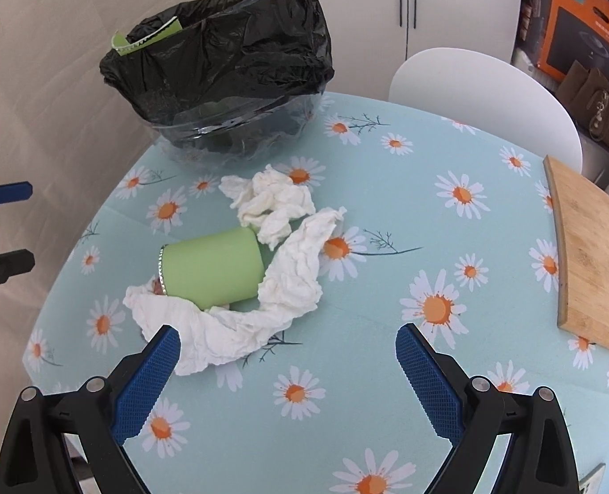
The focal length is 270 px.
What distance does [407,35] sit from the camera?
35.20 inches

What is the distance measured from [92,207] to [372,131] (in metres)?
0.58

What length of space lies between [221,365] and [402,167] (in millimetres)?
274

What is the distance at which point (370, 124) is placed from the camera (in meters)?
0.33

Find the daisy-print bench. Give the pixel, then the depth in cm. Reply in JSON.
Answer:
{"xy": [374, 356], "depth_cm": 19.7}

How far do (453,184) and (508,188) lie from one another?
8.4 centimetres

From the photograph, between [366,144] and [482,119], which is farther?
[482,119]

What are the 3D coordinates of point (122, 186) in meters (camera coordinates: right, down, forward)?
(-0.271, -0.093, 0.337)

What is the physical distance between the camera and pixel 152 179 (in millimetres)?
331

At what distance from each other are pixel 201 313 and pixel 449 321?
20.1 centimetres

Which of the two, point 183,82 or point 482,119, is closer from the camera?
point 183,82

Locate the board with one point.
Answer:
[591,262]

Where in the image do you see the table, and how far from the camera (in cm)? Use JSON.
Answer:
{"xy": [329, 422], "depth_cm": 17.6}

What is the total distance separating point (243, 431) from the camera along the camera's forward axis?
17.7cm

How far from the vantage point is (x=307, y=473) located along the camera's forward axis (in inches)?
6.11

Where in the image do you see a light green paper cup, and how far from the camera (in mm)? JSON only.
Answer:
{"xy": [211, 267], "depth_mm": 199}

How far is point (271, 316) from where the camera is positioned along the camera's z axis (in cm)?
19.0

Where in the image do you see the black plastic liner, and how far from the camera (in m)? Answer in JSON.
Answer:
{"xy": [237, 71], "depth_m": 0.174}

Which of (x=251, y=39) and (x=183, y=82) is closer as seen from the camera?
(x=251, y=39)

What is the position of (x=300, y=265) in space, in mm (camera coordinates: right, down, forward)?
(-3, 15, 214)

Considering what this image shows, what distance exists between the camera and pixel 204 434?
6.90 inches

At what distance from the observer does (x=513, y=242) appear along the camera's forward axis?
0.742ft
